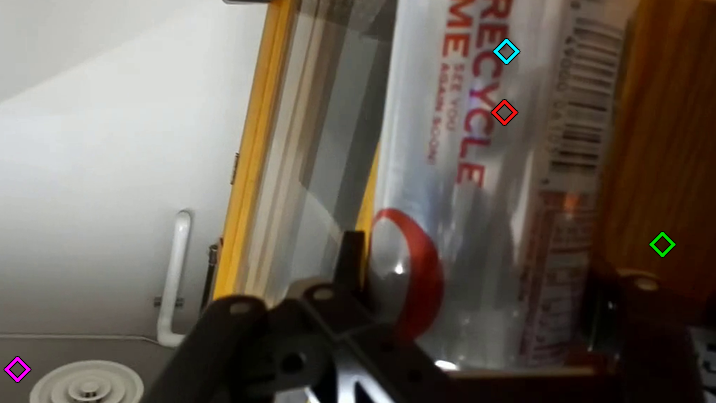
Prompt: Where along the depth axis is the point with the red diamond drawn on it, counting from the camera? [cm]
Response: 11.1 cm

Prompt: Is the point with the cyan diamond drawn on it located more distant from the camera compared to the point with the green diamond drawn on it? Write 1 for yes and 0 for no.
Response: 0

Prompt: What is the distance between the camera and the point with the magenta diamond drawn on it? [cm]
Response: 277.3 cm

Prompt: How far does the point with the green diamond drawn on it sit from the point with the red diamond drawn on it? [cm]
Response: 41.7 cm

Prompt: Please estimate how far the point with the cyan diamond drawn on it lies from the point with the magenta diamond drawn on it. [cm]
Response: 337.5 cm

